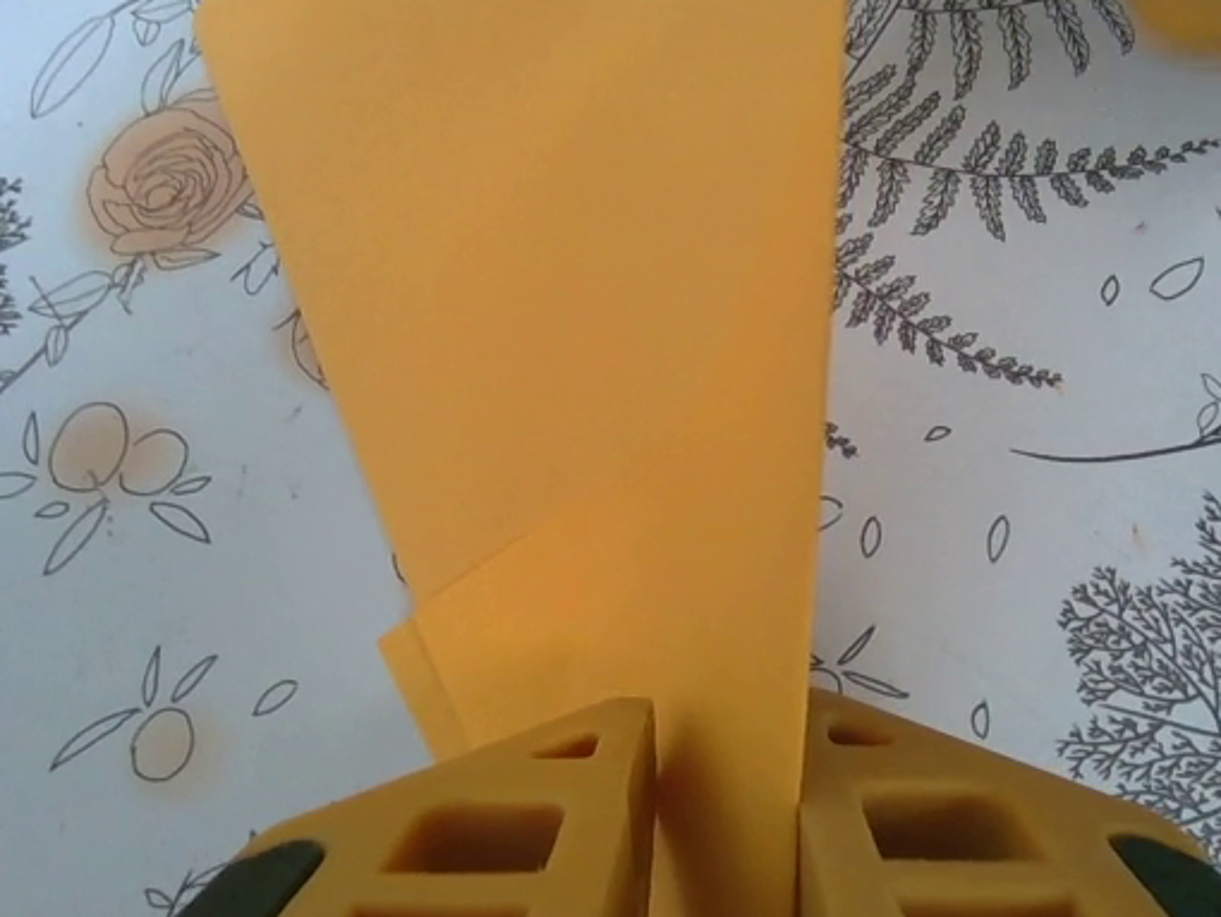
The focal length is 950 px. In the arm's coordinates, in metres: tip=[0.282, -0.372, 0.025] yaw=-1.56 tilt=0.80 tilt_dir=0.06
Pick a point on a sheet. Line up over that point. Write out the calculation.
Sheet: at (1147, 542)
Going straight down, the gripper lands at: (712, 739)
Error right in the picture ~ 0.052 m
Error up in the picture ~ 0.022 m
Picture right, in the arm's axes = (cos(yaw), sin(yaw)) = (cos(-1.56), sin(-1.56)) = (0.011, -1.000)
Picture up, in the arm's axes = (-sin(yaw), cos(yaw)) = (1.000, 0.011)
Move = error right * picture right + error up * picture up = 0.052 * (0.011, -1.000) + 0.022 * (1.000, 0.011) = (0.023, -0.052) m
Goal = tip + move = (0.282, -0.372) + (0.023, -0.052) = (0.305, -0.424) m
Distance to move = sqrt(0.023**2 + (-0.052)**2) = 0.057 m
Lined up before moving (within 0.02 m)? 0.057 >= 0.02, so no
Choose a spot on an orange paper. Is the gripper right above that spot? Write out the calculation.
Orange paper: at (537, 123)
Going straight down, the gripper lands at: (712, 739)
Error right in the picture ~ -0.024 m
Error up in the picture ~ 0.083 m
Picture right, in the arm's axes = (cos(yaw), sin(yaw)) = (cos(-1.56), sin(-1.56)) = (0.011, -1.000)
Picture up, in the arm's axes = (-sin(yaw), cos(yaw)) = (1.000, 0.011)
Move = error right * picture right + error up * picture up = -0.024 * (0.011, -1.000) + 0.083 * (1.000, 0.011) = (0.083, 0.025) m
Goal = tip + move = (0.282, -0.372) + (0.083, 0.025) = (0.365, -0.347) m
Distance to move = sqrt(0.083**2 + 0.025**2) = 0.087 m
Lined up (within 0.02 m)? 0.087 >= 0.02, so no
